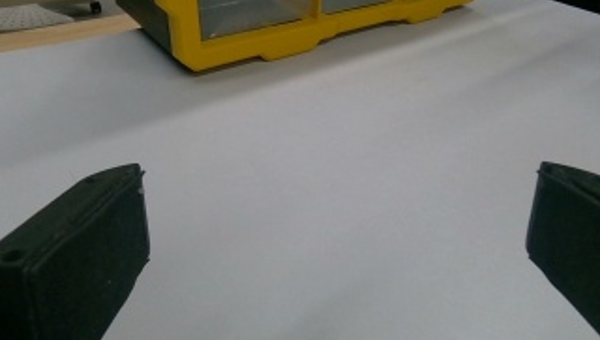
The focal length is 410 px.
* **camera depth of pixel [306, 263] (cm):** 19.5
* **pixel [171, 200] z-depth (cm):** 21.8
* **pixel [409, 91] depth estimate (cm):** 32.7
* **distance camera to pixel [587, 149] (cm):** 28.5
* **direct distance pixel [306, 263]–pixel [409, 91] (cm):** 19.1
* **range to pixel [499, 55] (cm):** 39.2
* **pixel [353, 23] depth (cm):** 39.2
